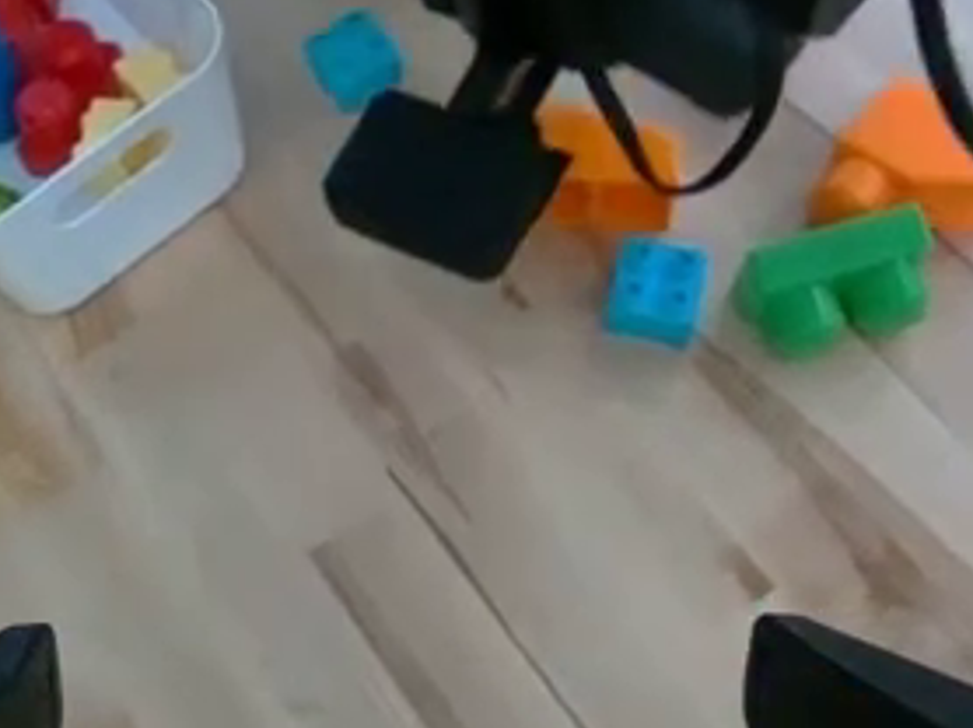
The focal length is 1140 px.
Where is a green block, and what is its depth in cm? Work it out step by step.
Location: (831, 281)
Edge pixels: (821, 228), (848, 326)
Apparent span = √((848 − 821)² + (326 − 228)²) = 102 px
Real span ≈ 3.9 cm
Depth = focal length × real span ÷ apparent span = 1140 × 3.9 ÷ 102 = 43.6 cm
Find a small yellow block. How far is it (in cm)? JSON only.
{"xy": [145, 64], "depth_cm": 49.0}
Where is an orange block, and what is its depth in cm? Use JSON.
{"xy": [901, 152], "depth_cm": 42.1}
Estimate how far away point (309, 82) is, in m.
0.516
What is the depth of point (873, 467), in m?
0.415
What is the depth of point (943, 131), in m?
0.421
